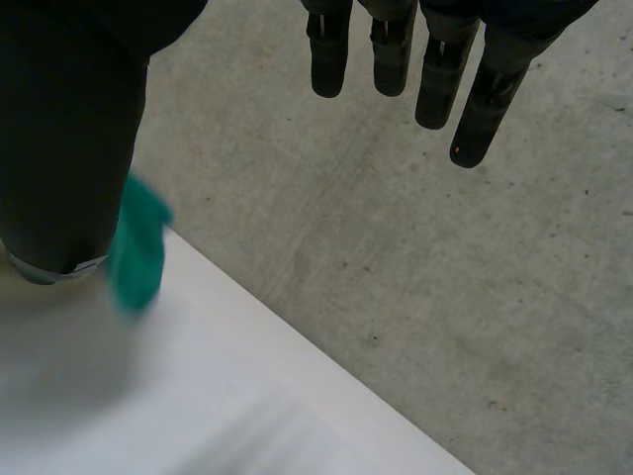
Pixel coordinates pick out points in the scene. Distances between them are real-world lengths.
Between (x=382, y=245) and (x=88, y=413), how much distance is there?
1.554 ft

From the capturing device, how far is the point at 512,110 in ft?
1.946

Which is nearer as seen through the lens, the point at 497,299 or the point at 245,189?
the point at 497,299

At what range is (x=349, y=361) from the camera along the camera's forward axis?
678 millimetres

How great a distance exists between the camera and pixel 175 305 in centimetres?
55.3

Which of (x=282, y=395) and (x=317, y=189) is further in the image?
(x=317, y=189)

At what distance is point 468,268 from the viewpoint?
0.613 meters

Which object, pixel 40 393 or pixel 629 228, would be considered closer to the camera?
pixel 40 393

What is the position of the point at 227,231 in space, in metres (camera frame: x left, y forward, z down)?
(0.168, 0.770, -0.006)

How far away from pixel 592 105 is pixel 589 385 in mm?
402

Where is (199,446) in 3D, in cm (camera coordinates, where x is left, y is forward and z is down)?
(10.5, 35.7, 19.6)

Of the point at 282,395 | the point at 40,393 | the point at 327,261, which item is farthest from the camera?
the point at 327,261

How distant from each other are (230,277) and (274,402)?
33.0cm

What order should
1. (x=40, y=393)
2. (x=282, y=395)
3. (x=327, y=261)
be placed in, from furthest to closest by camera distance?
(x=327, y=261) > (x=282, y=395) > (x=40, y=393)

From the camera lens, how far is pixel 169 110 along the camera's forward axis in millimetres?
827

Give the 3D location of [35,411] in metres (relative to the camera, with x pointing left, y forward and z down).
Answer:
(0.217, 0.302, 0.138)

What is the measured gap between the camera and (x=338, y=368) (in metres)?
0.668

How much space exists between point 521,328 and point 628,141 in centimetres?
30.3

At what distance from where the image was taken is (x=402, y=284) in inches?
25.53

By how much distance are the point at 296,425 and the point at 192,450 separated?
0.148 metres

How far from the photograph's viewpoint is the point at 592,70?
55.7 cm

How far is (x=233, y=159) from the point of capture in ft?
2.520

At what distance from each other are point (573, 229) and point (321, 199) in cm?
39.2
